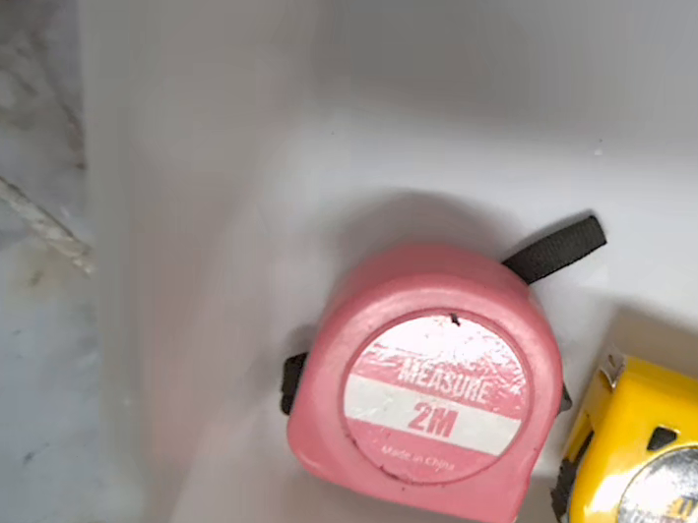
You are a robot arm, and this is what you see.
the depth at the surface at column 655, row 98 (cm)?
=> 14.5 cm
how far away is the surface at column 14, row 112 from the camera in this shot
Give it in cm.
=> 16.9 cm
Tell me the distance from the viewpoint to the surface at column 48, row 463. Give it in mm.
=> 196 mm
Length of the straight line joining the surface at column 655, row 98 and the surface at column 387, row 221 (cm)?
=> 7.0 cm
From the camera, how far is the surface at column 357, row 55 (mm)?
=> 153 mm
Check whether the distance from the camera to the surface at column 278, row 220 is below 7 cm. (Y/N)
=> N
